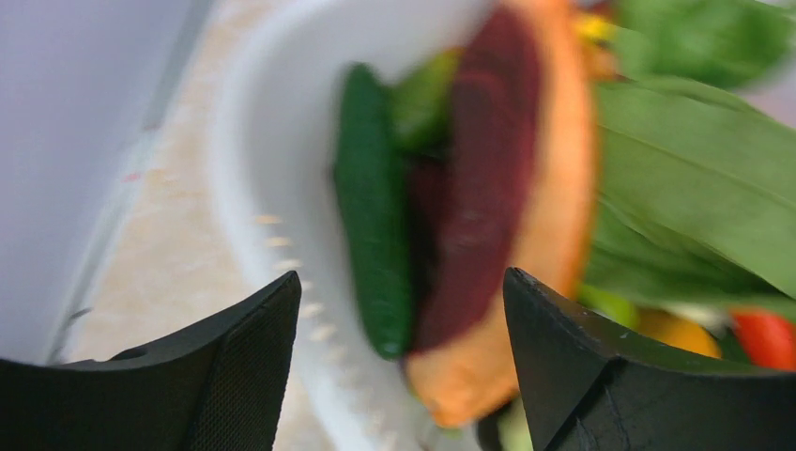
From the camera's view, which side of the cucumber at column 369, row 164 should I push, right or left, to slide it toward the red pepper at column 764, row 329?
left

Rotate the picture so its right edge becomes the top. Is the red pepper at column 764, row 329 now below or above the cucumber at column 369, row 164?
above

